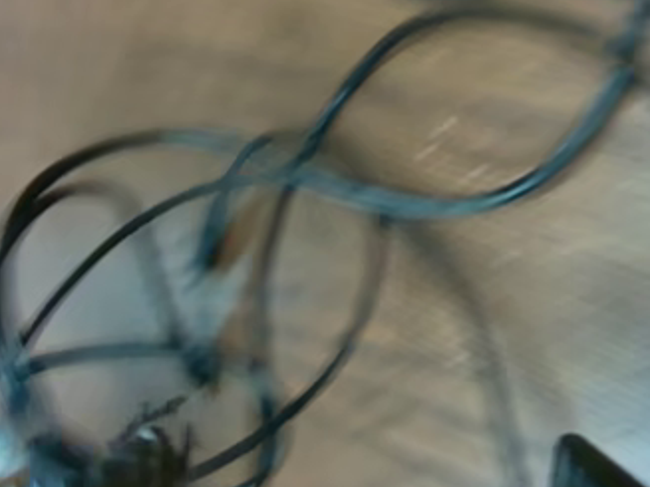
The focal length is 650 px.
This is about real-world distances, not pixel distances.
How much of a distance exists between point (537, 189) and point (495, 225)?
1.9 cm

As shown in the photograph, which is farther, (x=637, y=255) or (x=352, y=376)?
(x=352, y=376)

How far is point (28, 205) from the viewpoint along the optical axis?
18.78 inches

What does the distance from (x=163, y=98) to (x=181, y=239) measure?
0.072 meters

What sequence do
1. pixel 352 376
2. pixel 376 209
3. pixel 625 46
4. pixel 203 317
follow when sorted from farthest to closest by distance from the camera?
pixel 203 317 > pixel 352 376 > pixel 376 209 > pixel 625 46

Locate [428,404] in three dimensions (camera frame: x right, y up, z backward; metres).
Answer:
(0.038, -0.059, -0.234)

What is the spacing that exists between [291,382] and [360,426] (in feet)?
0.138

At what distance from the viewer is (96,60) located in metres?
0.378

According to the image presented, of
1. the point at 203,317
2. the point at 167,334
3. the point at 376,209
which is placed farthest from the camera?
the point at 167,334

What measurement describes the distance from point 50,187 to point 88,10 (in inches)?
4.97

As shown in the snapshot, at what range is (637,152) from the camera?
0.170 metres

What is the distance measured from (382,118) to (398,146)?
0.012m

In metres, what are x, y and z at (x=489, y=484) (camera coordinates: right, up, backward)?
(0.057, -0.083, -0.219)

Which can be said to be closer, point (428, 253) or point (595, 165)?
point (595, 165)

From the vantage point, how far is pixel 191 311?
1.109ft

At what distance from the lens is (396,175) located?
9.10 inches

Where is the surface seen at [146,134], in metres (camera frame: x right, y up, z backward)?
(-0.094, 0.058, -0.349)

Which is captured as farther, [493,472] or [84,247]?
[84,247]

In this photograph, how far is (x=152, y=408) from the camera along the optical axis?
0.382 metres

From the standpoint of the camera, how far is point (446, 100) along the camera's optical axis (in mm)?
212

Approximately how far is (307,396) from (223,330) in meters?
0.061

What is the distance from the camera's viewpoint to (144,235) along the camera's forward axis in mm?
363

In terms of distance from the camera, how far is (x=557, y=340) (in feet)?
0.638
